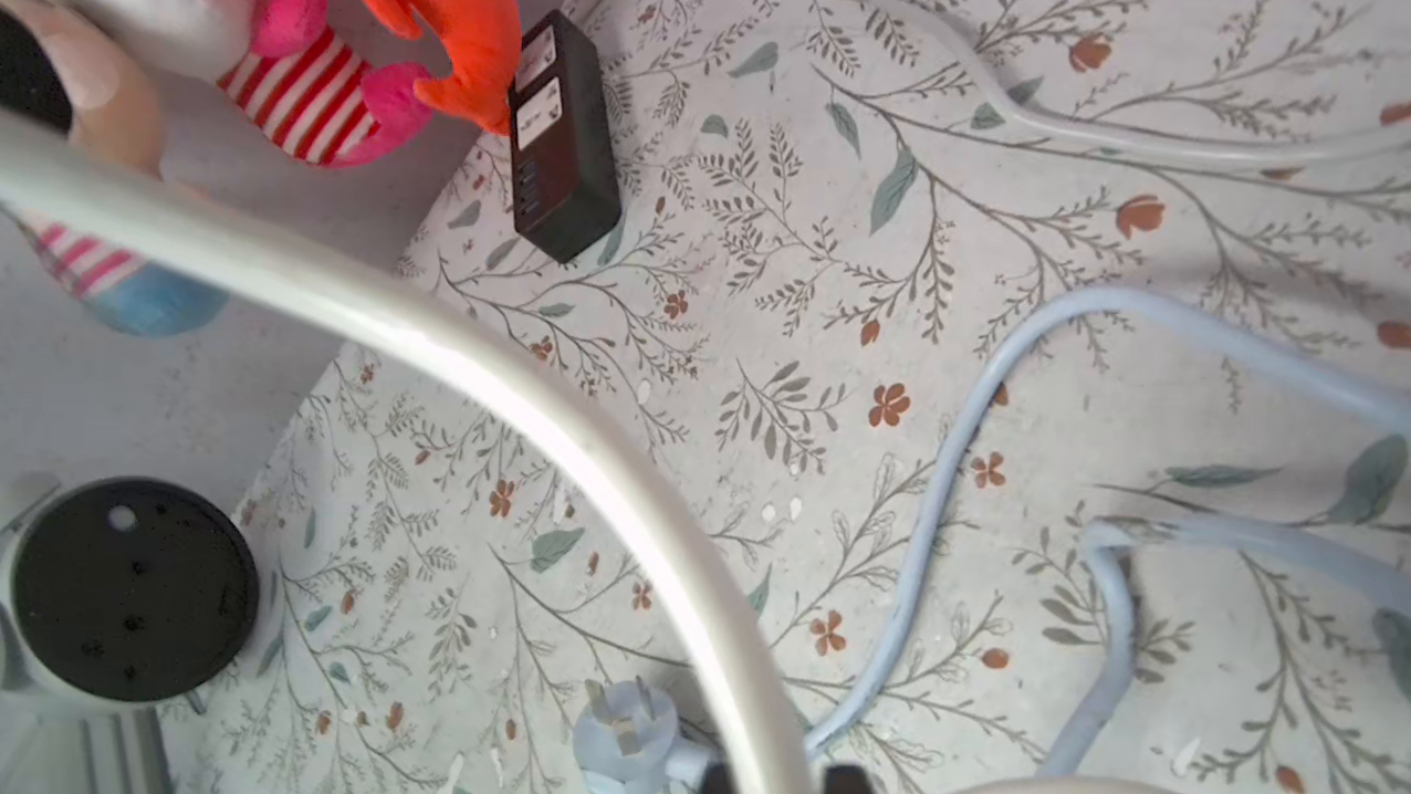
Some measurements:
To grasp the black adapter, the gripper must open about 59 mm.
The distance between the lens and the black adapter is 406 mm.
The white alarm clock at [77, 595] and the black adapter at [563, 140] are 326 mm apart.
